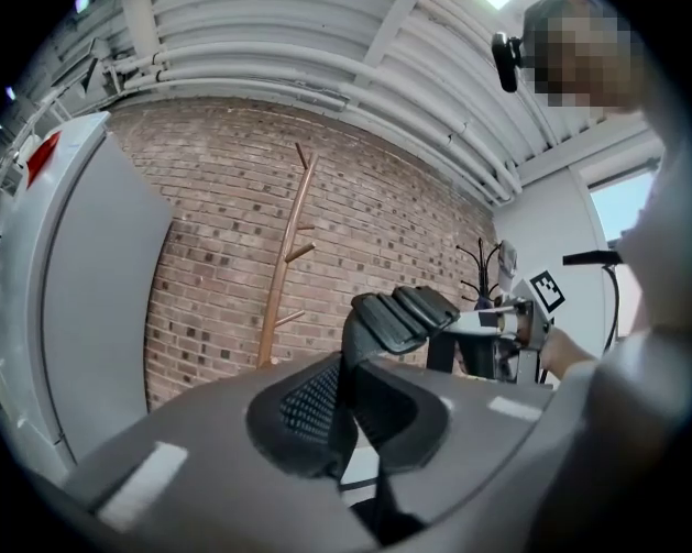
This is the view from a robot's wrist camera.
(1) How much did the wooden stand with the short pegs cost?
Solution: The price of the wooden stand cannot be determined from the photo.
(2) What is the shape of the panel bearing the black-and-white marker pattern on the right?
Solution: The panel bearing the marker pattern is square.
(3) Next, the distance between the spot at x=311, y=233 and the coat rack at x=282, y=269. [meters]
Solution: About 0.421 m.
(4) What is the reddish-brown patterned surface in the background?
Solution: A brick wall.
